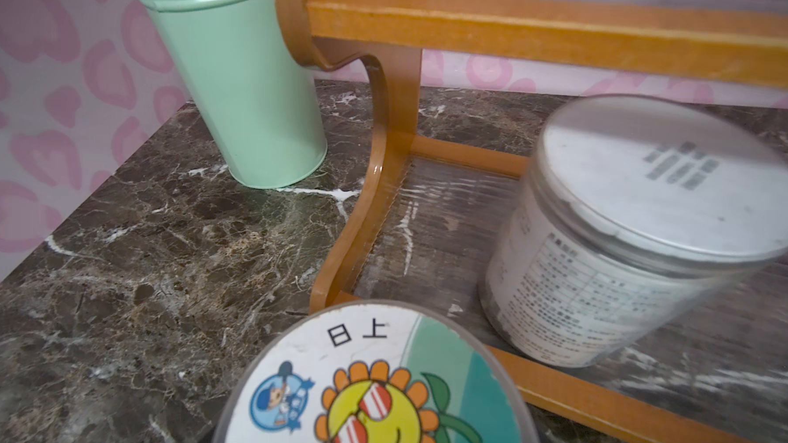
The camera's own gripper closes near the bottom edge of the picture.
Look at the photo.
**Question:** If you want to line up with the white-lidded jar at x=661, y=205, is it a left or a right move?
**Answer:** Right

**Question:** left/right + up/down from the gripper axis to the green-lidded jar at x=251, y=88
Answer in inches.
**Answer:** 3.6in to the left, 3.8in up

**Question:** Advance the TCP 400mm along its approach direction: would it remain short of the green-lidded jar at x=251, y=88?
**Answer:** No

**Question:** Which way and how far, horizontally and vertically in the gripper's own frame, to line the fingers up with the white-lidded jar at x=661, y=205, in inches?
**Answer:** 3.6in to the right, 2.4in up

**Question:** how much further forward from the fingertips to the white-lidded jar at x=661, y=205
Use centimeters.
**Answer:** 2.9cm

